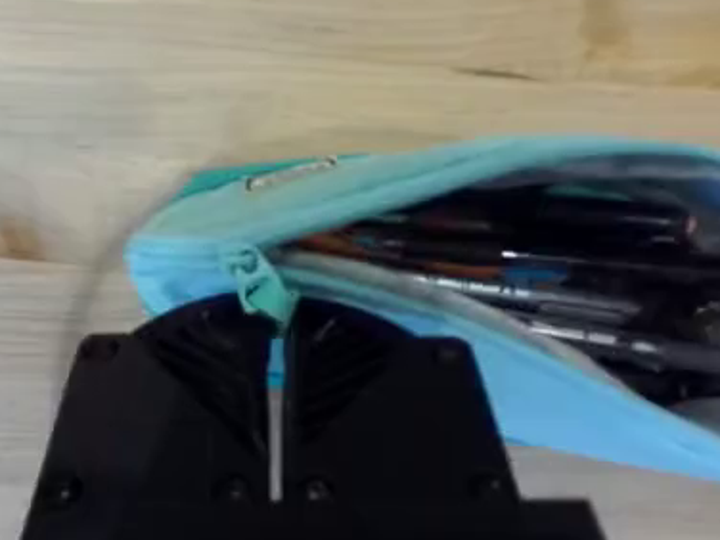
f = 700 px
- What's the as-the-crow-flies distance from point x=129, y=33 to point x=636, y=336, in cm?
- 22.0 centimeters
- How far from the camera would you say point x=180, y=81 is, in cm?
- 27.0 centimeters
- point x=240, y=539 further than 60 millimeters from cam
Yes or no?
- yes
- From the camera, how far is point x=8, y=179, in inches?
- 10.3 inches
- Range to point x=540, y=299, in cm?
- 25.6 centimeters
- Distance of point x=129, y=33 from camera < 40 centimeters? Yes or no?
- yes
